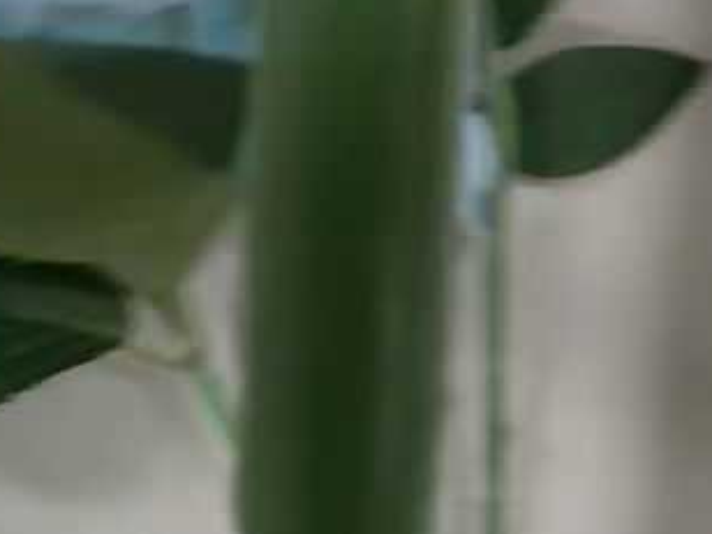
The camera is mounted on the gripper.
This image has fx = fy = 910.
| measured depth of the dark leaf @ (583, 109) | 9.1 inches |
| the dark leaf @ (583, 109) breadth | 1.1 inches |
